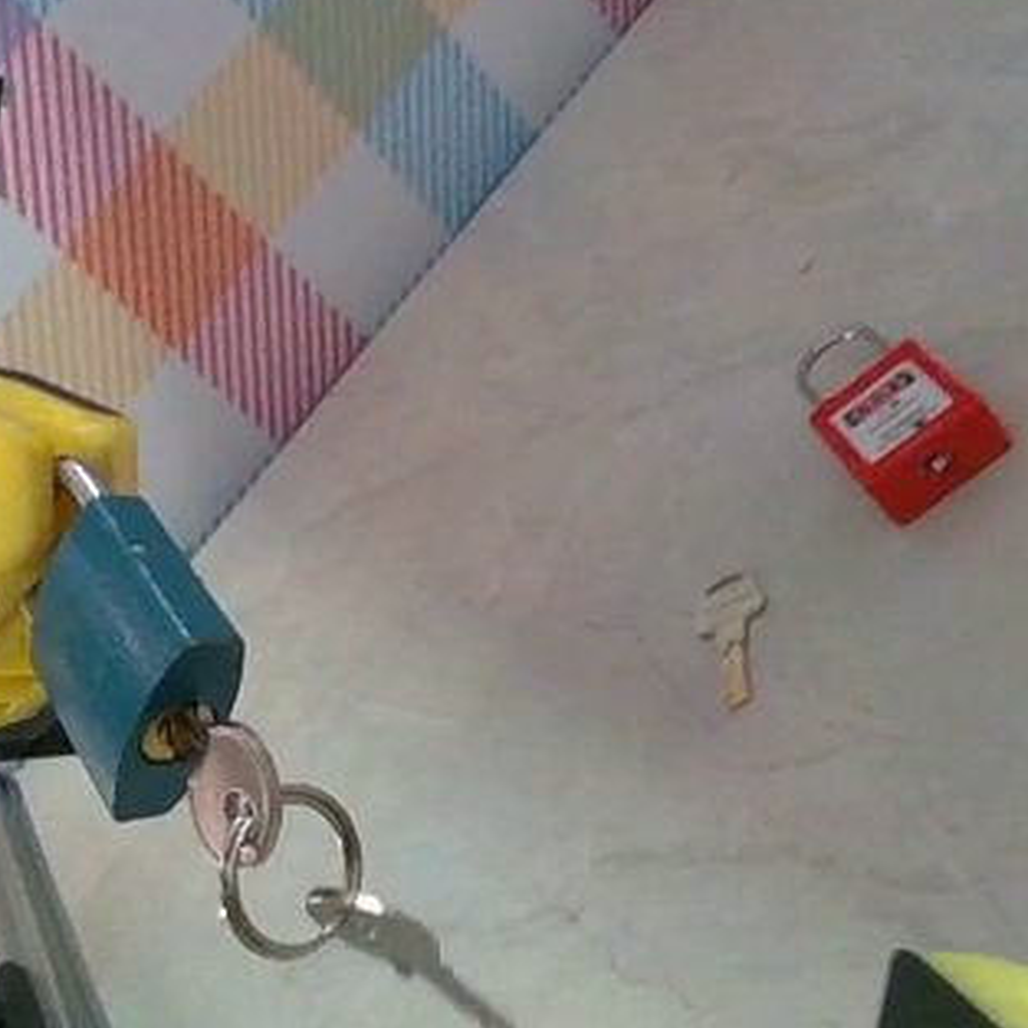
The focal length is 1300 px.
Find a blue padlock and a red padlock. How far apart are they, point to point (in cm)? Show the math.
Blue padlock: pixel (136, 655), depth ≈ 12.5 cm
Red padlock: pixel (904, 425), depth ≈ 36.3 cm
Offset across the image ≈ 18.1 cm
Depth offset = 36.3 - 12.5 = 23.8 cm
Total distance = √(offset across the image² + depth offset²) = √(18.1² + 23.8²) = 29.9 cm
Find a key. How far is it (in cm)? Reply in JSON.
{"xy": [399, 940], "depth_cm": 41.0}
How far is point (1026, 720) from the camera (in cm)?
30.1
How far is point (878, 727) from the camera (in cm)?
33.1
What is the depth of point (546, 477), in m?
0.525
